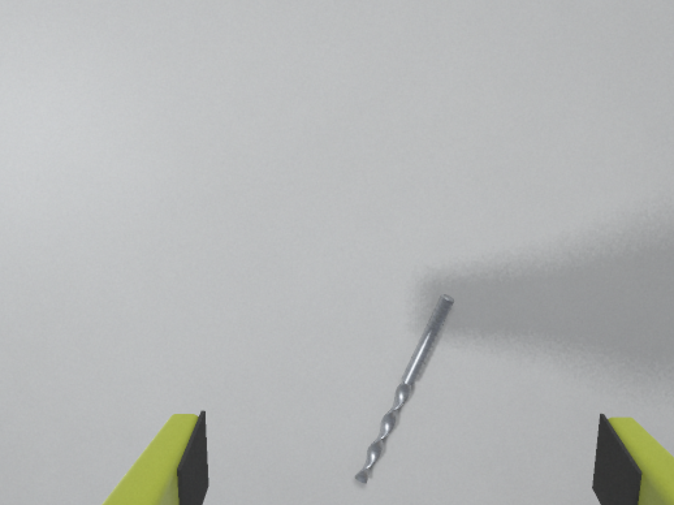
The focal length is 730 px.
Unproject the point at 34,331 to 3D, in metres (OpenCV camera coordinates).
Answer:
(-0.097, 0.025, 0.237)

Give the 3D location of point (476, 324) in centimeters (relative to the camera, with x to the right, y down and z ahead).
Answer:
(4.4, 2.3, 23.0)

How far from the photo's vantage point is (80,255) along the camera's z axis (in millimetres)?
229

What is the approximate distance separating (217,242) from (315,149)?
0.042 m

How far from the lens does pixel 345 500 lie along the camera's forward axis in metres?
0.249

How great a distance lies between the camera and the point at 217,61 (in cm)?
21.2

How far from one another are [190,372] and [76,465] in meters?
0.053

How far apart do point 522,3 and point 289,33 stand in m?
0.067

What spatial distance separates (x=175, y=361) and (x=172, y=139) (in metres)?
0.071

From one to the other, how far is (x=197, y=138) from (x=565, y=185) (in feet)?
0.366

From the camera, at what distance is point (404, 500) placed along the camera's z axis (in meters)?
0.248

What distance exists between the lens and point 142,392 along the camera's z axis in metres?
0.241

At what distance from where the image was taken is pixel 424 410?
239 mm

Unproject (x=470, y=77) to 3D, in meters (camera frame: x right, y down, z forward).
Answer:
(0.039, -0.051, 0.210)

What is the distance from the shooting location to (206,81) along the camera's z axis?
213mm

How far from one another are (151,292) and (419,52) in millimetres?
111

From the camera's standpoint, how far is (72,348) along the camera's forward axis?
0.780 feet

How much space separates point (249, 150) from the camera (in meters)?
0.218
